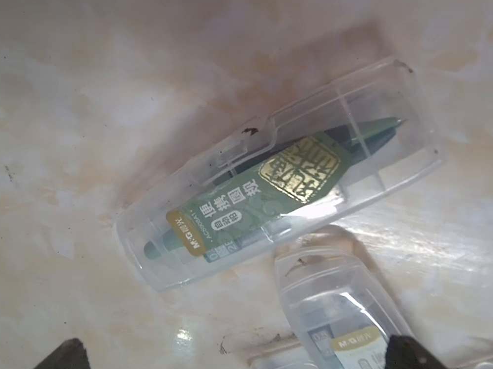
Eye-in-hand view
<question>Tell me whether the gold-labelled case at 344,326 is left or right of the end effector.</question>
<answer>Should be right.</answer>
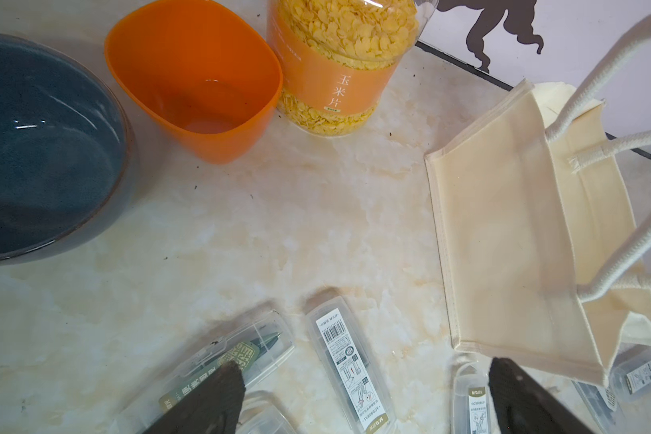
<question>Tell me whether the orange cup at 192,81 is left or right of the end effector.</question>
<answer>Should be left.</answer>
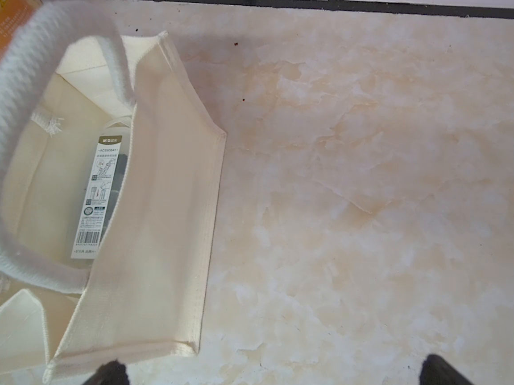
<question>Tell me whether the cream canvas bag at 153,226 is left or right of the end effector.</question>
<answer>Should be left.</answer>
